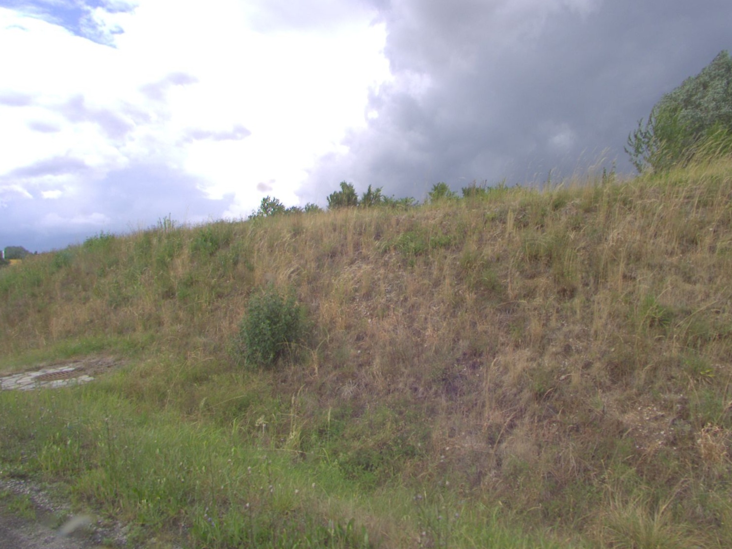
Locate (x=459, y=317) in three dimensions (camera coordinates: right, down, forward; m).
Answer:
(1.33, 0.58, 6.76)

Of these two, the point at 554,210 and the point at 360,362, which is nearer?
the point at 360,362

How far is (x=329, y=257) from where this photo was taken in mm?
10050

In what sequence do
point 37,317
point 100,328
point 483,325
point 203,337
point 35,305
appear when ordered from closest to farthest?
point 483,325
point 203,337
point 100,328
point 37,317
point 35,305

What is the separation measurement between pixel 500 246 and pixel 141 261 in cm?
1054

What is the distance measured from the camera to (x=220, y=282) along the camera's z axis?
36.2 feet

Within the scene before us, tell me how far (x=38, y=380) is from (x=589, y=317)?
27.6 feet

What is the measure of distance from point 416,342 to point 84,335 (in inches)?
303

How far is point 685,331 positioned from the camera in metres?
5.28

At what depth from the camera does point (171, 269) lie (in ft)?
41.7

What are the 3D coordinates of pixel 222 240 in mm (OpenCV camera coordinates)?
(-3871, -872, 13184)

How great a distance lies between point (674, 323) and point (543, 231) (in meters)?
2.91

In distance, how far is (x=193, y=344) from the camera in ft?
29.1

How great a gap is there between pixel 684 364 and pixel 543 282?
86.5 inches

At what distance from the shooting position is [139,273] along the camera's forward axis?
12312 mm

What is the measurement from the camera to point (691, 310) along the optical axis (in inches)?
221

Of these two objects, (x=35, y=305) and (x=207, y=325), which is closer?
(x=207, y=325)

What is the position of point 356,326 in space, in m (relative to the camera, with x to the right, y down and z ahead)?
(-0.14, 0.79, 7.54)

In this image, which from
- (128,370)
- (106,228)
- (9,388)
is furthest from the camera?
(106,228)

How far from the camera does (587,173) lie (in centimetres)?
944

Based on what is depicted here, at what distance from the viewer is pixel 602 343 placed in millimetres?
5679

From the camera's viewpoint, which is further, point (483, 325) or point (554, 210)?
point (554, 210)

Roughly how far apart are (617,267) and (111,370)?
8.14 metres
